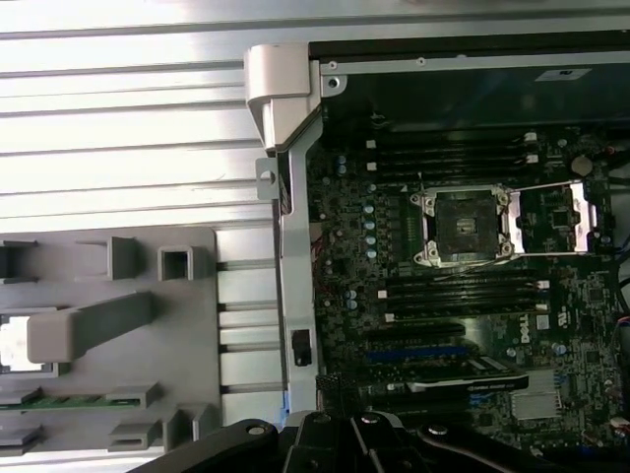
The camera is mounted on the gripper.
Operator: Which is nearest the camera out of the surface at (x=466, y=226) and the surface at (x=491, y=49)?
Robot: the surface at (x=491, y=49)
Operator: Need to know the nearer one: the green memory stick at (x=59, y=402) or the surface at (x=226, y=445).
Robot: the surface at (x=226, y=445)
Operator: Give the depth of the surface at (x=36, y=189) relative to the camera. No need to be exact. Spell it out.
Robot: thirty-eight centimetres
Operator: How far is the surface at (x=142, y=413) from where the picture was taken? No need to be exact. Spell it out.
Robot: thirty-seven centimetres
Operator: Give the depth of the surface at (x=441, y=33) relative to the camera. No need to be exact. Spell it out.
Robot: thirty-nine centimetres
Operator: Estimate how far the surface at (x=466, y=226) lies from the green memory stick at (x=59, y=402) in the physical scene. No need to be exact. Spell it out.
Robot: forty-one centimetres
